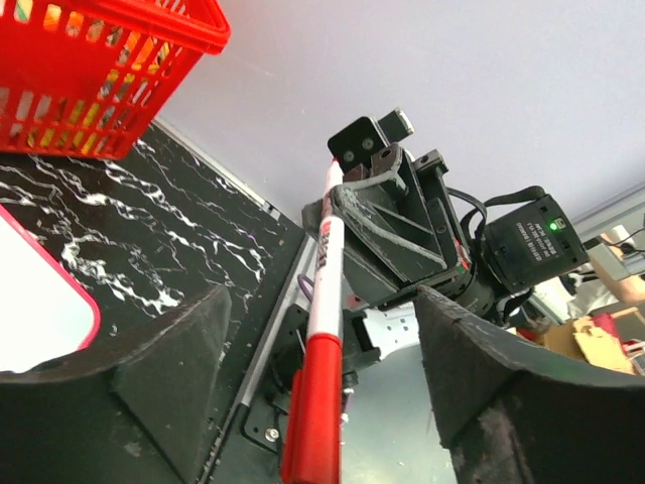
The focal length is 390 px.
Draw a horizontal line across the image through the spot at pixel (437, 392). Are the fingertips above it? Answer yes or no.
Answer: Yes.
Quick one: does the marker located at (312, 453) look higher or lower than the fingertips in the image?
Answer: Lower.
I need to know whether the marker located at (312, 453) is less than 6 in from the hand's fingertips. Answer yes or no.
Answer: Yes.
